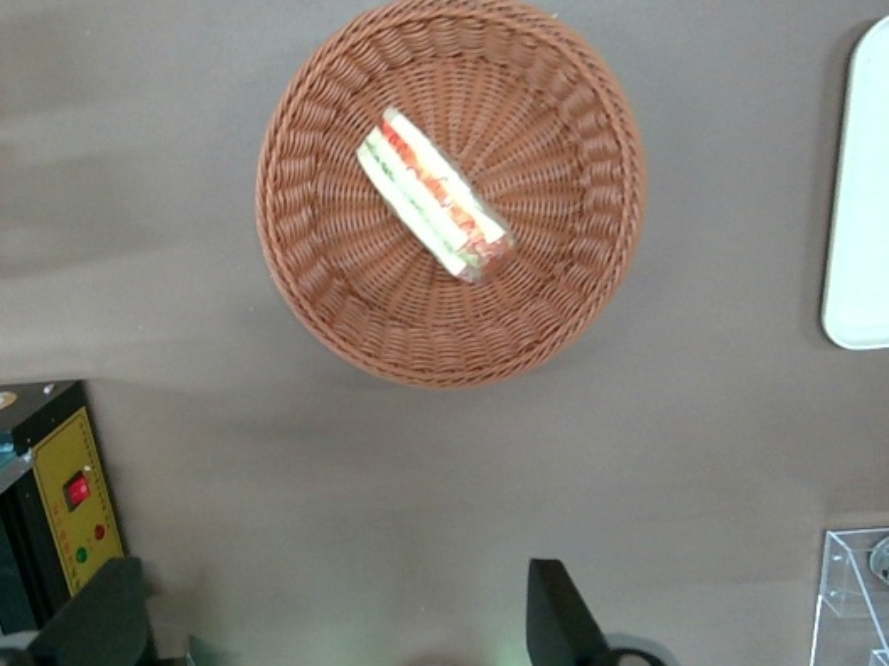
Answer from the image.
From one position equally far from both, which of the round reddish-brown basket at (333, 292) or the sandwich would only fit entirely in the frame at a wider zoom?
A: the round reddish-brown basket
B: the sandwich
A
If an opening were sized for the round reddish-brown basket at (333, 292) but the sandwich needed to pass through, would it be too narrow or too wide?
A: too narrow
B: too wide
B
